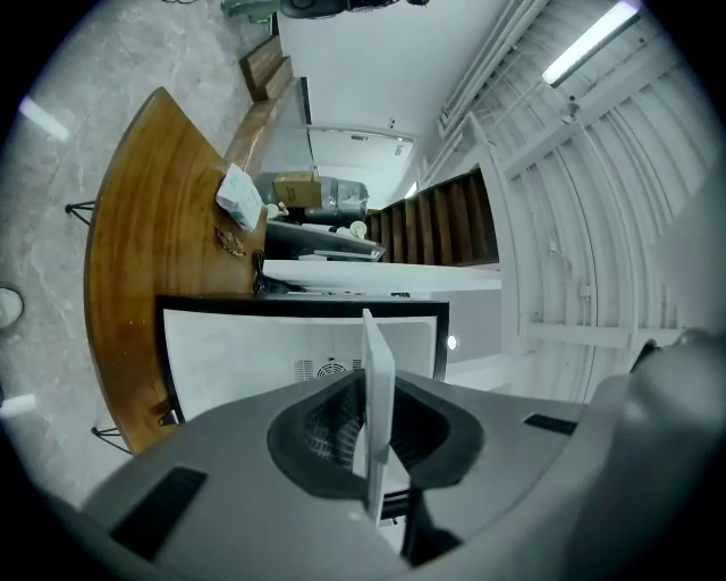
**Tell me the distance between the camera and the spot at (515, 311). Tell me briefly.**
1352 mm from the camera.

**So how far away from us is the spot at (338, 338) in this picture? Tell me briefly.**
Roughly 428 mm.

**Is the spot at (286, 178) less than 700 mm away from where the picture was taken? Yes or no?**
no

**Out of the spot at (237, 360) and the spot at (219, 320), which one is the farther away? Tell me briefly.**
The spot at (237, 360) lies farther out.

